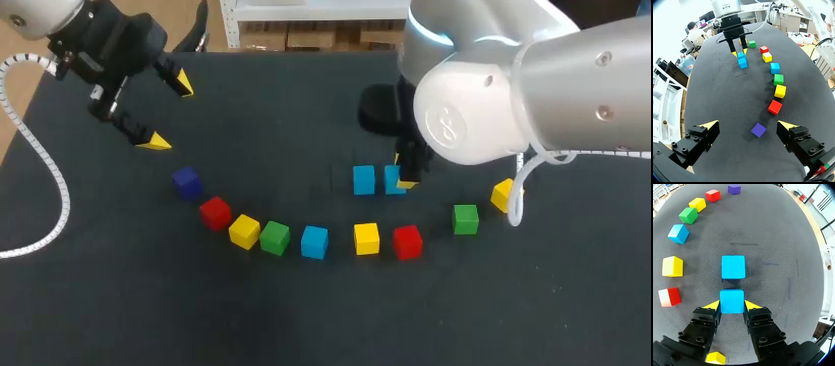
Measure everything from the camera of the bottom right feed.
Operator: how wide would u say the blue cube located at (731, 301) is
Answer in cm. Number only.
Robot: 2.8
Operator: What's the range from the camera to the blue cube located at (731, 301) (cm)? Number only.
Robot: 9.0
